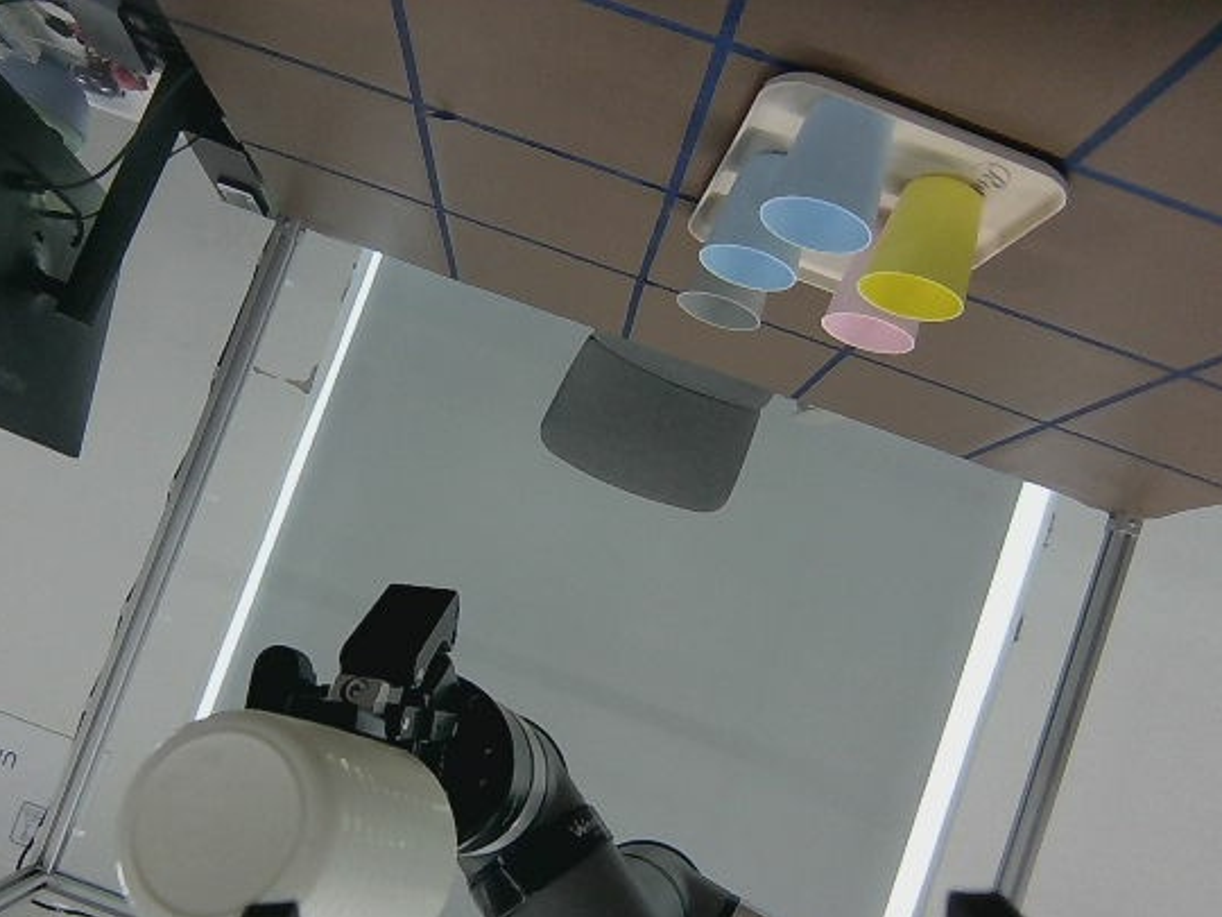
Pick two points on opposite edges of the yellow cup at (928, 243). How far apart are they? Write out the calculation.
True size ≈ 10.1 cm
Opposite edges: (903, 318), (950, 178)
Apparent size = √((950 − 903)² + (318 − 178)²) = 148 px
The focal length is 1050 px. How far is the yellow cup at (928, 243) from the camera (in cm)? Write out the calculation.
Distance from the camera = focal length × true size ÷ apparent size = 1050 × 10.1 ÷ 148 = 71.7 cm
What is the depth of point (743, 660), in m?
2.474
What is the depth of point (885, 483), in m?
2.501
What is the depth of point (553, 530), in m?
2.502
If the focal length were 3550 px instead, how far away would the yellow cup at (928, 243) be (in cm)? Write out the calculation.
Distance from the camera = focal length × true size ÷ apparent size = 3550 × 10.1 ÷ 148 = 242.3 cm
